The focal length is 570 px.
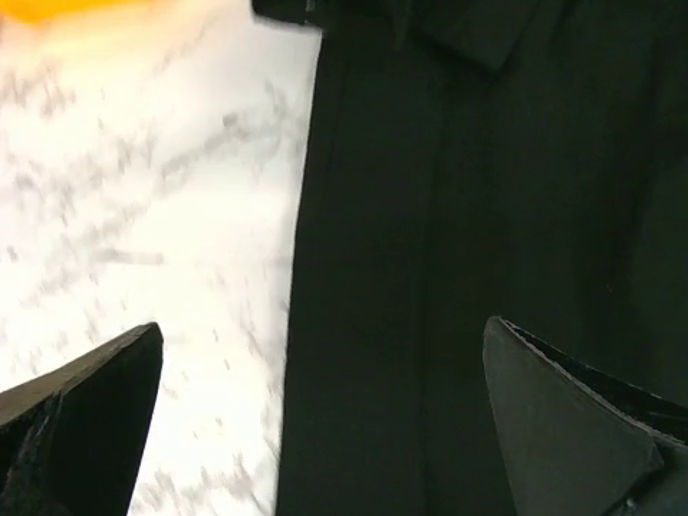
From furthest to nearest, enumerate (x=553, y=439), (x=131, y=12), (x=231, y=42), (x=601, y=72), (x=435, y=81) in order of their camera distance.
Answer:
1. (x=131, y=12)
2. (x=231, y=42)
3. (x=435, y=81)
4. (x=601, y=72)
5. (x=553, y=439)

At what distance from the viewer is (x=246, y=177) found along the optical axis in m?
0.417

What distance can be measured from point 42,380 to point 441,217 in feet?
0.895

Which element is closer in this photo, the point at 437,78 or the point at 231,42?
the point at 437,78

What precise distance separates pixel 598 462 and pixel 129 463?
96 millimetres

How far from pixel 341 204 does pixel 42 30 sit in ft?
1.326

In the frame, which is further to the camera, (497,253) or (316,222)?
(316,222)

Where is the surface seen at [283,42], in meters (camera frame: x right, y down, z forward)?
(-0.046, -0.163, 0.426)

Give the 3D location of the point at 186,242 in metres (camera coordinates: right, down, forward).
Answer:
(-0.121, -0.012, 0.429)

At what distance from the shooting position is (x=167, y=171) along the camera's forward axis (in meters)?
0.450

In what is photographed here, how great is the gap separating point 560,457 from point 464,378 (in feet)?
0.736

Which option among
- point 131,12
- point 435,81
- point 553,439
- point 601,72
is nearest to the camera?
point 553,439

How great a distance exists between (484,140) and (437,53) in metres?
0.069

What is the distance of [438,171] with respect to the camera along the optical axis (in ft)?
1.151

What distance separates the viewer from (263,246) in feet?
1.310

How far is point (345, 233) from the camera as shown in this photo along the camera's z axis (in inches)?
14.42

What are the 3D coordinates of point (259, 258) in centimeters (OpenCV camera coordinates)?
(-6.0, 0.0, 39.9)

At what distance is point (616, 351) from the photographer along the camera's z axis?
28.9 cm

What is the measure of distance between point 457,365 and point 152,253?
0.254 meters

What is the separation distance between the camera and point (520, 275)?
319 mm

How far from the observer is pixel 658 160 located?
29.3 cm

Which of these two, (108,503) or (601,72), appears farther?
(601,72)

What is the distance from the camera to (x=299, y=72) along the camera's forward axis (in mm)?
415
